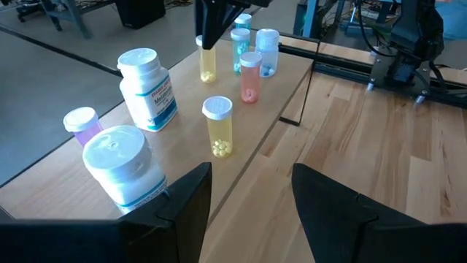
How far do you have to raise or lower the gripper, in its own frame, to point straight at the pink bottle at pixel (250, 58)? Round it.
up by 4 centimetres
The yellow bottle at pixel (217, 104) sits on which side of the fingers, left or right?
left
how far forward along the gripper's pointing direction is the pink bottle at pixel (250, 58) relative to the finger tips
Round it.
19 centimetres
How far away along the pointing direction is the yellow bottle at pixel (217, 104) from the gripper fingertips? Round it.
11 centimetres
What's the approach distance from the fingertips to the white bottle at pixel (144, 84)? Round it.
14 centimetres
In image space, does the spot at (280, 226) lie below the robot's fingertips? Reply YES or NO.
YES
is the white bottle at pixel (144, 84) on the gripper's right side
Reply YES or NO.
NO
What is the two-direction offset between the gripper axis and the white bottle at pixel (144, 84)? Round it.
left by 10 centimetres; up by 2 centimetres
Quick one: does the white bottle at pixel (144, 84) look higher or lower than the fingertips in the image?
higher
